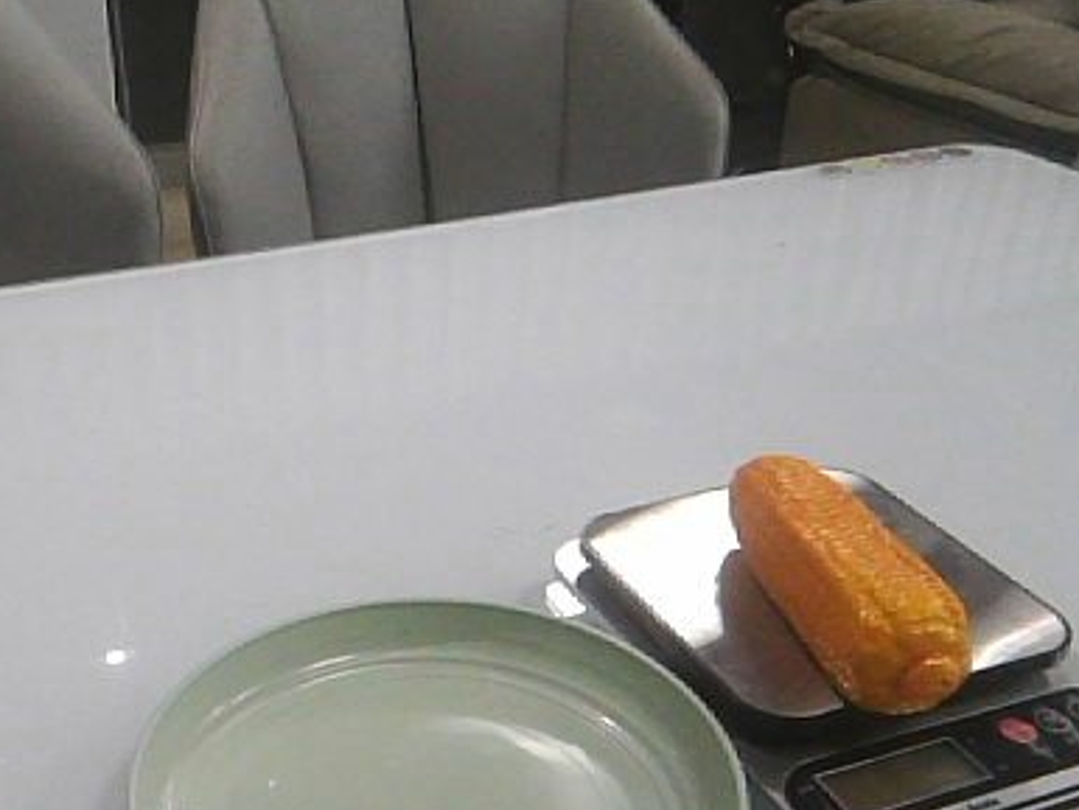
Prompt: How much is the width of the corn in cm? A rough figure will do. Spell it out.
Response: Five centimetres.

